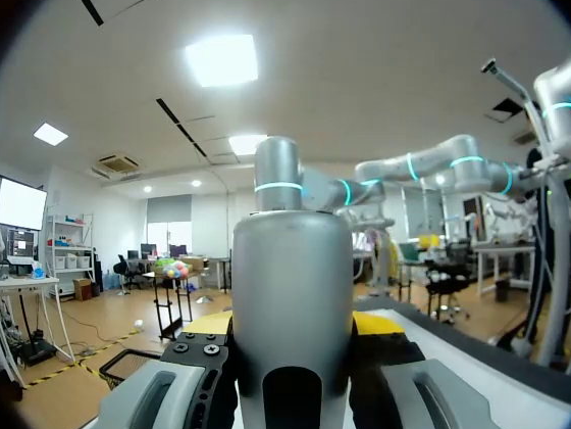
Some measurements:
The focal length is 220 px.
Measured in 3D, the distance from point (360, 98) to point (357, 200) is 2.11 metres.
The distance from point (290, 83) to point (261, 179) is 2.05 metres.
The 3D distance between point (211, 82) and point (465, 230) comes to 5.81 metres.
In terms of distance to the camera, between point (360, 98) and point (357, 200) the larger belongs to point (360, 98).
In this image, point (465, 230) is behind point (261, 179) by roughly 3.49 metres.
Along the camera's viewing axis, point (471, 308) is 1.73 metres out.
The image puts point (211, 82) at a depth of 1.75 metres.
